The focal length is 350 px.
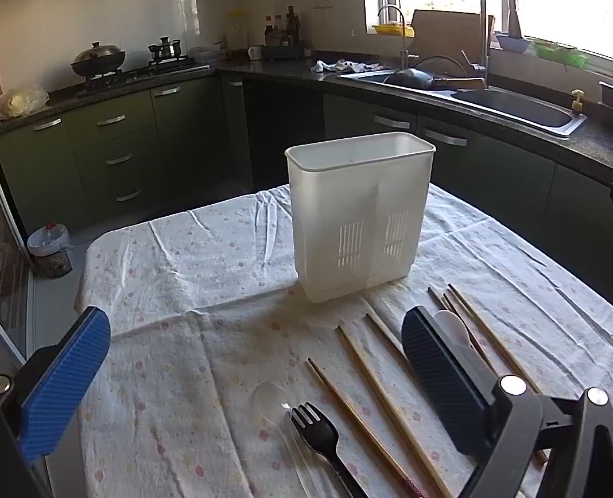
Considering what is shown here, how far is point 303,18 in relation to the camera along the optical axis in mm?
1765

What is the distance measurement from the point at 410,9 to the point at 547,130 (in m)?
1.143

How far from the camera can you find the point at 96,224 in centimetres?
172.7

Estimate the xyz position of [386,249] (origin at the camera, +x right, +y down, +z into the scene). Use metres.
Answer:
(0.086, 0.002, 0.373)

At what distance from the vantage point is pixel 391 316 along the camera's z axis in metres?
0.362

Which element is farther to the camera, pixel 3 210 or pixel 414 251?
pixel 3 210

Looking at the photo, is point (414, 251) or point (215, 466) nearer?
point (215, 466)

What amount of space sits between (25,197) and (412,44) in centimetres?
202.6

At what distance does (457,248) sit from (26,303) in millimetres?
1666

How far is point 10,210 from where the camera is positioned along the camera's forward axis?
1.350 m

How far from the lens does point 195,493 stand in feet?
0.688

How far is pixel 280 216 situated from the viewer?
21.29 inches

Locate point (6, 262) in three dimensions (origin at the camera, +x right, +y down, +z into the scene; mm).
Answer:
(-1272, 97, 1116)

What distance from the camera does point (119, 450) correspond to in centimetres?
22.9

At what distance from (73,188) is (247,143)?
97.5 cm

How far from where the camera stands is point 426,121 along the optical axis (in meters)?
0.852

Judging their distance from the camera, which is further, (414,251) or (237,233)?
(237,233)
